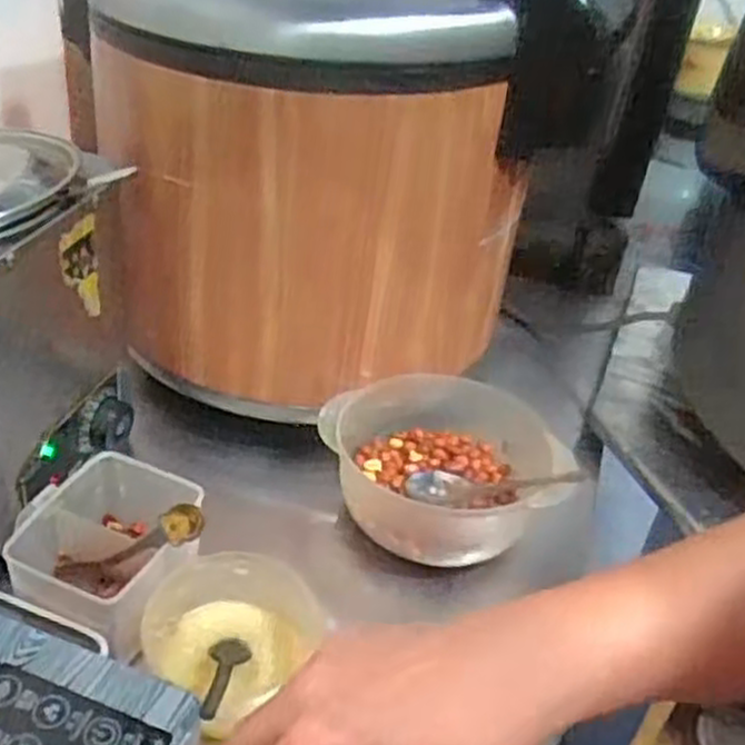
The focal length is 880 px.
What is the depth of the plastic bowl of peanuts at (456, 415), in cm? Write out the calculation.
Edges: (338, 466), (577, 466)
Real size ≈ 18.4 cm
Size in the image = 577 - 338 = 239 px
Depth = focal length × real size / size in the image = 880 × 18.4 / 239 = 67.7 cm
